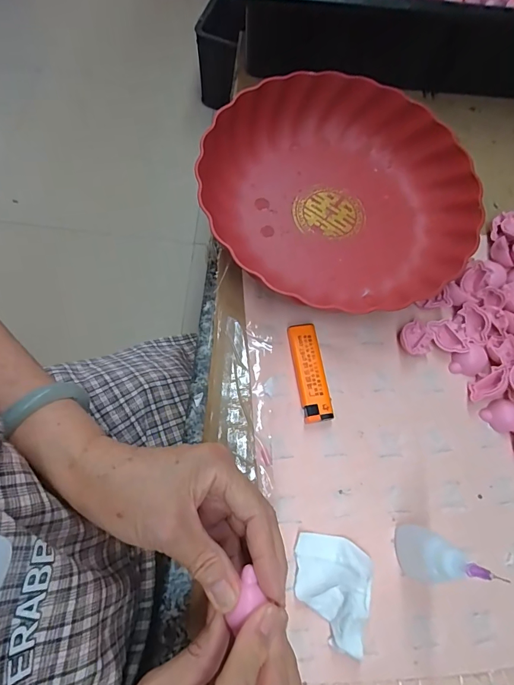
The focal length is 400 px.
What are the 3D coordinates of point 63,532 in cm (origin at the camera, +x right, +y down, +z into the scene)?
(-11.0, 10.8, 22.7)

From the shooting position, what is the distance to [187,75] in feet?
4.62

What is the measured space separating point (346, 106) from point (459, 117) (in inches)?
6.25

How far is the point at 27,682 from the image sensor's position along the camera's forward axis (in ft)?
0.62

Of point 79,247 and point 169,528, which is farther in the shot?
point 79,247

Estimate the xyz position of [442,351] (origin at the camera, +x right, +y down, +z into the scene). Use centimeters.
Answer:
(16.4, 0.8, 35.2)

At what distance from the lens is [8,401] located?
0.802 ft

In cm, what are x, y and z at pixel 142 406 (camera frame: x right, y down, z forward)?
(-11.9, 6.6, 41.5)

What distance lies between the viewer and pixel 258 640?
0.666 feet

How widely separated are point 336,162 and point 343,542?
36.2 cm

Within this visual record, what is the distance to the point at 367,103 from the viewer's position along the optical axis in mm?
405

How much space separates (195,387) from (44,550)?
0.16m

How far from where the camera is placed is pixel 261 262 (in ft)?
1.18

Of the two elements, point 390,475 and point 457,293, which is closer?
point 390,475

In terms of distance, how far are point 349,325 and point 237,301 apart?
10.2cm

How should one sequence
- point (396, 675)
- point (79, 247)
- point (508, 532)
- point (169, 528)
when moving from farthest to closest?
point (79, 247)
point (508, 532)
point (396, 675)
point (169, 528)

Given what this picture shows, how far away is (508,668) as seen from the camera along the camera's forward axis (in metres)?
0.28

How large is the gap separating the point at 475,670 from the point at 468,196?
37.4 centimetres

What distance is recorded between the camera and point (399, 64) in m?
0.44

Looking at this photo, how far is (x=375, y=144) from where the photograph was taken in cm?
42.1

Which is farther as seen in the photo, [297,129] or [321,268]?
[297,129]

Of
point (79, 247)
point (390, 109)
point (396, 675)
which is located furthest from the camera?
point (79, 247)

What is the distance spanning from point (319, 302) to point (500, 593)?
0.26 meters
